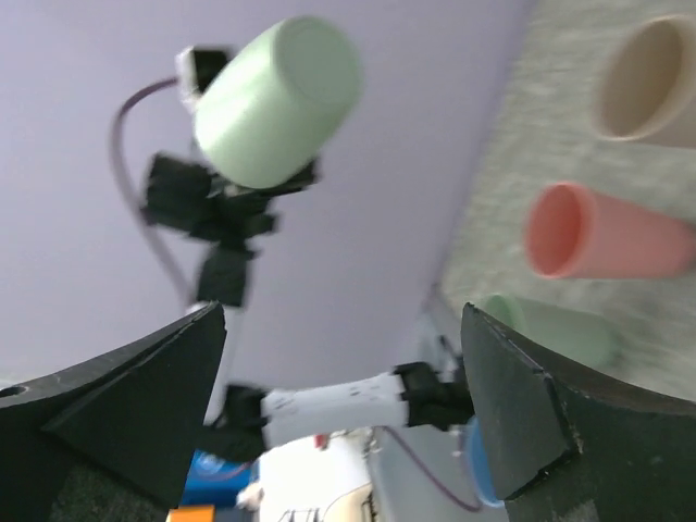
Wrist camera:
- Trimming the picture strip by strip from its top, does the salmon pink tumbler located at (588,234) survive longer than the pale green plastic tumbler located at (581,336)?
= no
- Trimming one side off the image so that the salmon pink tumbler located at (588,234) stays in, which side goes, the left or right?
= left
